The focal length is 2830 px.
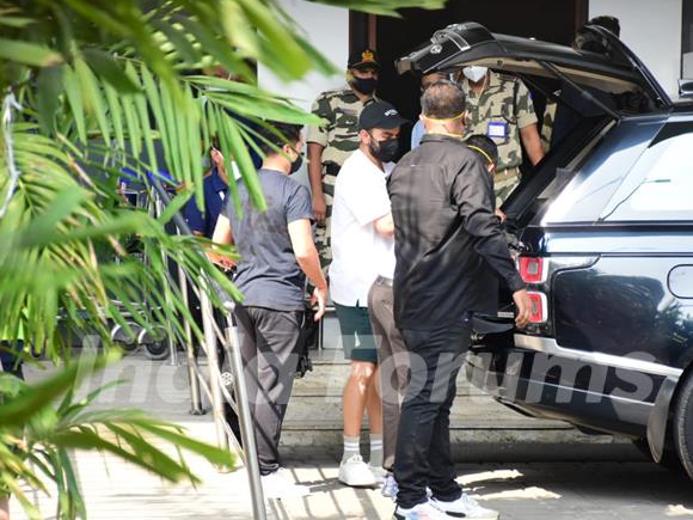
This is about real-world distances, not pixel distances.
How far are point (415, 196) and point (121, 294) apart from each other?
611 centimetres

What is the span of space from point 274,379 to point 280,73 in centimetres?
1080

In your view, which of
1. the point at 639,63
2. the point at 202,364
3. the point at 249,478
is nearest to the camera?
the point at 249,478

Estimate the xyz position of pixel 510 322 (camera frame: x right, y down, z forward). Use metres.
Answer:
(0.78, 0.30, 13.52)

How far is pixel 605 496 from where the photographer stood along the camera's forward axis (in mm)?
13678

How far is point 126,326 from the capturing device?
643 centimetres

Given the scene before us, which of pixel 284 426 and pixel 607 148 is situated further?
pixel 284 426

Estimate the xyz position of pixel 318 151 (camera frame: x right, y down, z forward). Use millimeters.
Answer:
(-199, -772, 20106)

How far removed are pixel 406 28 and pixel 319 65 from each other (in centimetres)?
2217

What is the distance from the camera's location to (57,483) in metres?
6.37

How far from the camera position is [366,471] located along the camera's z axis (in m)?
13.9

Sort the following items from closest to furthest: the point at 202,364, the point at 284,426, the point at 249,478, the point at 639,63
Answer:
the point at 249,478 < the point at 639,63 < the point at 284,426 < the point at 202,364

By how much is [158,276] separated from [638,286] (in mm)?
6515

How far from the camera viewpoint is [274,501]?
12954mm

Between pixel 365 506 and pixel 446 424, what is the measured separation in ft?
2.76

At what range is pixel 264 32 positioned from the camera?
282cm

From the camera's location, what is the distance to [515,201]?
14471 millimetres

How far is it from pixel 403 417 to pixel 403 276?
2.05 ft

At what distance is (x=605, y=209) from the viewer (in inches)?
511

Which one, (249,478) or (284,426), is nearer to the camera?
(249,478)

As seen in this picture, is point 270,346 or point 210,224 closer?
point 270,346

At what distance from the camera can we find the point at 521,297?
12335mm

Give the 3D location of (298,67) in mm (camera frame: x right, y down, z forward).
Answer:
(-47, -189, 2778)
